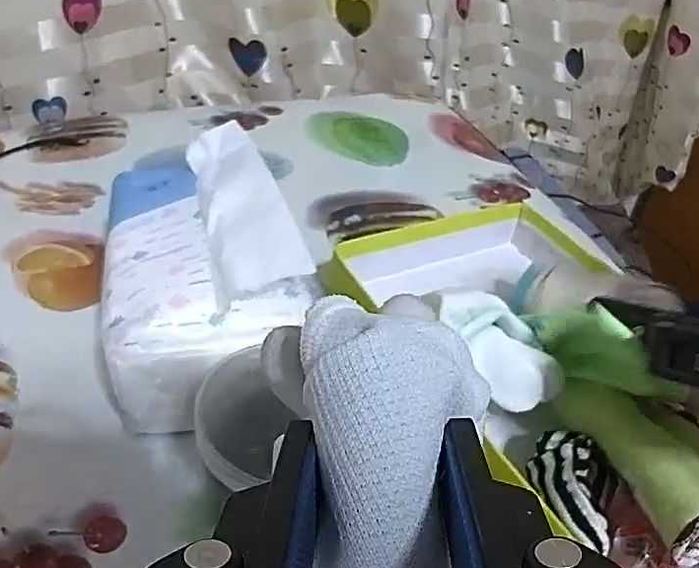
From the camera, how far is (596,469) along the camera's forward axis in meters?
0.232

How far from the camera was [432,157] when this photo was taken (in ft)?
1.663

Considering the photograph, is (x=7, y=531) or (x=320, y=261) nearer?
(x=7, y=531)

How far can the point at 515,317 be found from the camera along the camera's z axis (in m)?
0.267

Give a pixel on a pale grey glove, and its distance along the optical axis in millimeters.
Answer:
(378, 381), 107 millimeters

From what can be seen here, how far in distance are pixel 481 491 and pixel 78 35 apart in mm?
613

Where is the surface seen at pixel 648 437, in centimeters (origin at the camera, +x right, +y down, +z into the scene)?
(12.4, 6.4, 22.6)

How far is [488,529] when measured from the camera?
0.084 meters

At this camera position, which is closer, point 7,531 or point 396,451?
point 396,451

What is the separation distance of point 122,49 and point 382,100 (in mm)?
286

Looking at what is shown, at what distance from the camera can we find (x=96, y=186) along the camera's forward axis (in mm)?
422

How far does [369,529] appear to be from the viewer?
98 mm

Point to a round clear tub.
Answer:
[235, 420]

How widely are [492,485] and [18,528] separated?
217 mm

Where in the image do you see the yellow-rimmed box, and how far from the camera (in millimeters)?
[427,235], 374 millimeters

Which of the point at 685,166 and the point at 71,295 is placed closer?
the point at 71,295

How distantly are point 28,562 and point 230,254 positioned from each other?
0.157 m

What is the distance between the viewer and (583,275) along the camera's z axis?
27.5 cm

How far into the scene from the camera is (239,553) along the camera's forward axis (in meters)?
0.079

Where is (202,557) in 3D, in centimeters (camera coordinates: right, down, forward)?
(-2.1, 3.8, 7.8)
